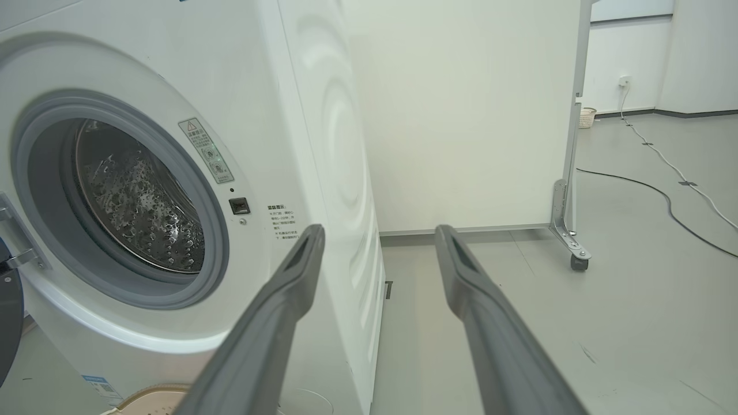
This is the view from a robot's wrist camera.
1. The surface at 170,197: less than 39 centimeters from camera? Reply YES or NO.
NO
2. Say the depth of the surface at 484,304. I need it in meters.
0.070 meters
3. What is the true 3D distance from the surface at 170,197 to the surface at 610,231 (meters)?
1.261 meters
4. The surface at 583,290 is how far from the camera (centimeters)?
69.0 centimeters
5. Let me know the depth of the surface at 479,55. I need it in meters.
0.679 meters
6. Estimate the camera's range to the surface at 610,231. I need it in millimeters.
891 millimeters
